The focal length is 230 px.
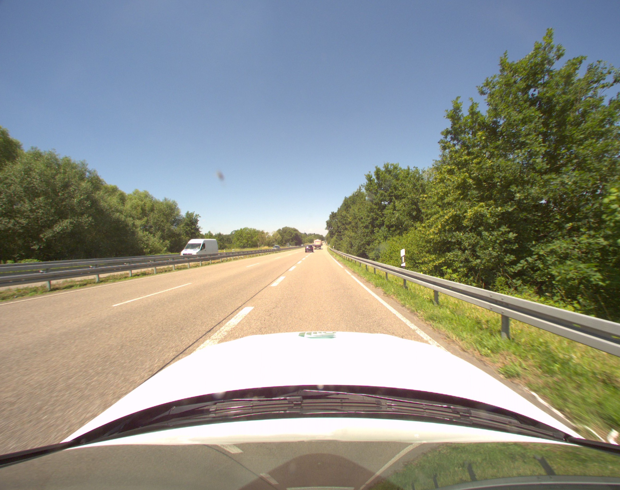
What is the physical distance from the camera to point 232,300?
22.0 ft

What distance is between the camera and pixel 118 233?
106 feet

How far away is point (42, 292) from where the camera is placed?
8.52 m

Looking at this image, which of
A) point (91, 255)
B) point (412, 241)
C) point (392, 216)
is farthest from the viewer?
point (91, 255)

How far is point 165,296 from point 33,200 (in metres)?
28.5

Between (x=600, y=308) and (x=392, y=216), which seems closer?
(x=600, y=308)

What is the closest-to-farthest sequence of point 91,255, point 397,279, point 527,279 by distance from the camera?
point 527,279 < point 397,279 < point 91,255

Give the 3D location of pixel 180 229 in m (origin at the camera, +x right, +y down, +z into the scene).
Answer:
(-27.82, -2.97, 48.39)

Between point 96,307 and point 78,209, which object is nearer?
point 96,307

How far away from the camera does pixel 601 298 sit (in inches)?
210

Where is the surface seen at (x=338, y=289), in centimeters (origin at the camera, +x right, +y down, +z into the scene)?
(85, 160, 827)

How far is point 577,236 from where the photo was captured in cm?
575

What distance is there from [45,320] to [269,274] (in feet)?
27.7

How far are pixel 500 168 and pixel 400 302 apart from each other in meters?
5.14

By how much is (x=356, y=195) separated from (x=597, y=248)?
33137 mm

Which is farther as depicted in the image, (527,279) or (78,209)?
(78,209)

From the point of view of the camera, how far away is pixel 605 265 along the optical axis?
14.3ft

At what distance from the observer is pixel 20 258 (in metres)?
24.7

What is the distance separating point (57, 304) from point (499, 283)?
1309cm

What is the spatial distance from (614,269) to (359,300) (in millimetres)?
4988

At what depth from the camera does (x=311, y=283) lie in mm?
9416

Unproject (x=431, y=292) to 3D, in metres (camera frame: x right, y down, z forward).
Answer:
(3.57, 1.46, 7.07)

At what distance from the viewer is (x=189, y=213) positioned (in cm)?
6023
